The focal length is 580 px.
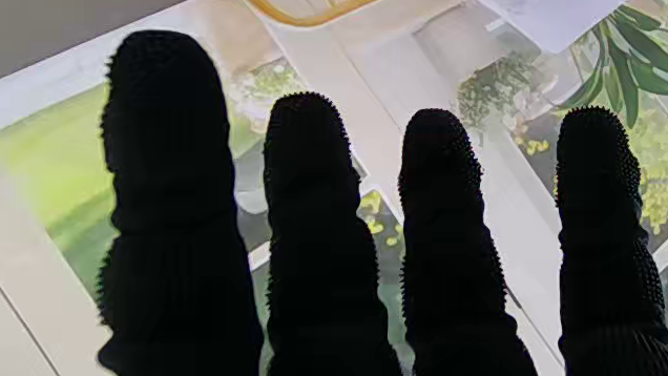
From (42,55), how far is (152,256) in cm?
45.3

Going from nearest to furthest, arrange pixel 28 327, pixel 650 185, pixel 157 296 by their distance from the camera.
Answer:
pixel 157 296, pixel 28 327, pixel 650 185

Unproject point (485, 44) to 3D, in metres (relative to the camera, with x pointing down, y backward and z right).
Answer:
(-0.139, -0.531, 0.147)

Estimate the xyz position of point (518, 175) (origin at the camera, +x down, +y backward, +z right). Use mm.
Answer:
(-10, -509, 169)

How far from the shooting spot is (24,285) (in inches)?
18.52

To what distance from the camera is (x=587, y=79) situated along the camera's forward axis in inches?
21.27

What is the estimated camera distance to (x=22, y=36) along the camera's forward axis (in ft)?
1.372

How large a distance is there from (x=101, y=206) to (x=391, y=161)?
22.5 centimetres

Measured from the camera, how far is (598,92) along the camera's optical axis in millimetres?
538

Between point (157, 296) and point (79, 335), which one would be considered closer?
point (157, 296)

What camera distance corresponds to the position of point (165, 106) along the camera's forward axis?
3.04 inches

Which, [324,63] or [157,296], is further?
[324,63]

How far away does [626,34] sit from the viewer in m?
0.561

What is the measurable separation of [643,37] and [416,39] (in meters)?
0.262

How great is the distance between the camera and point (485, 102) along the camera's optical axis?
51.7 cm

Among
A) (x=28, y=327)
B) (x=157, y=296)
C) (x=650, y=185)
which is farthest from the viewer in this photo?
(x=650, y=185)

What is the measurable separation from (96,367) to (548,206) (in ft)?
1.247

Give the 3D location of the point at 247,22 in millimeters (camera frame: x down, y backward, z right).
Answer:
(-145, -508, -73)

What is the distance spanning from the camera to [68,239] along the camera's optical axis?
474mm

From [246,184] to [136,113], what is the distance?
41.4 cm

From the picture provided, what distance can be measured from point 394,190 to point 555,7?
265 mm

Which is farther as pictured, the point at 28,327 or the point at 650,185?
the point at 650,185

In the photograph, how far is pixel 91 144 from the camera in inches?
18.99
